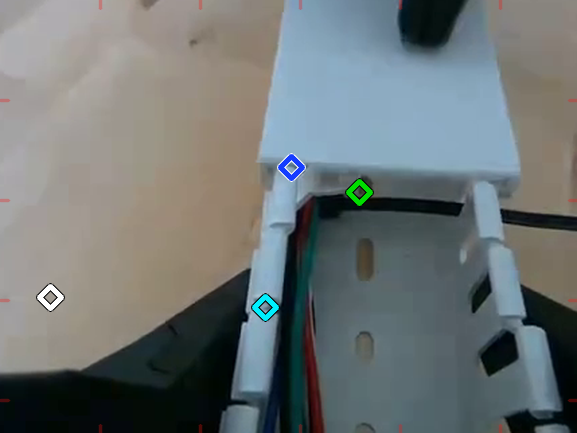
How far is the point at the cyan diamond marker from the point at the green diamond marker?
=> About 3.5 cm.
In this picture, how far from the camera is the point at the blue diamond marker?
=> About 9.0 cm.
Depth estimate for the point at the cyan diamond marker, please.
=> About 7.7 cm.
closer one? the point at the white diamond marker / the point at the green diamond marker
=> The point at the green diamond marker.
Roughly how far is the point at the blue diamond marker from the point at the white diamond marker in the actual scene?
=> About 7.8 cm.
